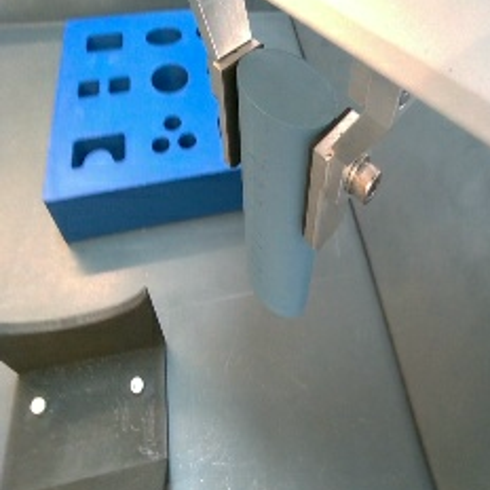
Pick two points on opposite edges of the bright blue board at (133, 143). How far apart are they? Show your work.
Actual size ≈ 23.0 cm
Edge pixels: (110, 18), (149, 225)
Apparent size = sqrt((149 - 110)^2 + (225 - 18)^2) = 211 px
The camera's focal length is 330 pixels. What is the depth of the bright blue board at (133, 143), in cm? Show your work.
Distance from the camera = focal length * actual size / apparent size = 330 * 23.0 / 211 = 36.0 cm
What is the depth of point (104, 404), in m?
0.26
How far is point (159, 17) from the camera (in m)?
0.43
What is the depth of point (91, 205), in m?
0.31
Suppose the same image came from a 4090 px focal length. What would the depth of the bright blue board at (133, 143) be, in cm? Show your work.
Distance from the camera = focal length * actual size / apparent size = 4090 * 23.0 / 211 = 445.8 cm
